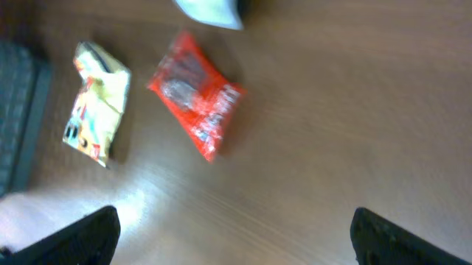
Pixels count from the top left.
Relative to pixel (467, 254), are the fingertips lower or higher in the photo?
higher
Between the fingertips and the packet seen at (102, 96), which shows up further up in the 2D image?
the packet seen at (102, 96)
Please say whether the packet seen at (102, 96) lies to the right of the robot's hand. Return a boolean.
false
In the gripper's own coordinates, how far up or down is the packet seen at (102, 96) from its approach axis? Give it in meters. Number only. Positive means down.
0.045
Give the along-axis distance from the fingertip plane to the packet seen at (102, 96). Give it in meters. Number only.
0.332
